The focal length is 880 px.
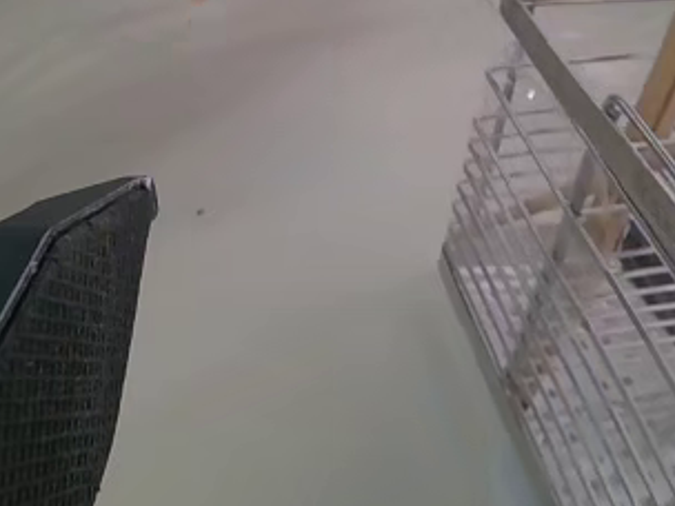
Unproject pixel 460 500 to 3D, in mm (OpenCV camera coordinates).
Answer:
(40, 79, 294)

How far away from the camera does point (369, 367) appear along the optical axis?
0.324 m

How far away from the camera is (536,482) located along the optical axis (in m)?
0.301

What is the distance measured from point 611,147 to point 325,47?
0.258m

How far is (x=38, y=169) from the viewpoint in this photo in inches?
14.63

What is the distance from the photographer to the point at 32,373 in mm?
70

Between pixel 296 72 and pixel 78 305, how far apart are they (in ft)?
1.216

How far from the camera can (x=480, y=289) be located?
1.148 feet

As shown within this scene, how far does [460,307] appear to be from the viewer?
0.345 metres

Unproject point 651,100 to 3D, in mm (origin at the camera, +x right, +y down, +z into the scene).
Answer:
(100, -48, 275)

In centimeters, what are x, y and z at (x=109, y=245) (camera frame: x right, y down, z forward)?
(-2.3, -0.1, 8.8)

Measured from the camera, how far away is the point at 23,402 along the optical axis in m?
0.068

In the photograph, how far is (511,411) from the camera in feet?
1.043

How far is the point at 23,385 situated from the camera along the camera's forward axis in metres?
0.068

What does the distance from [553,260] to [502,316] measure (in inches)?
2.92
